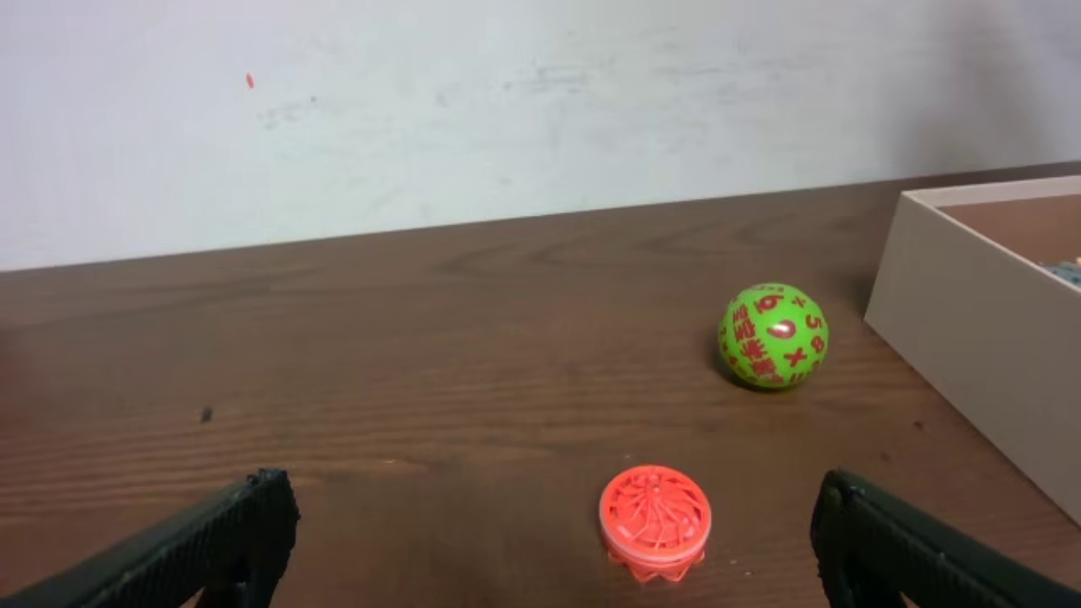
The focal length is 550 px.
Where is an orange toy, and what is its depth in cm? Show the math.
Position in the image: (654, 505)
Endpoints: (655, 465), (655, 575)
Size in pixels = 575 - 465 = 110 px
True size ≈ 5.2 cm
Depth = focal length · true size / size in pixels = 550 · 5.2 / 110 = 26.0 cm
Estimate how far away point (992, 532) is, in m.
0.263
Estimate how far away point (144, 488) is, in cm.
31.9
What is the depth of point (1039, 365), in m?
0.269
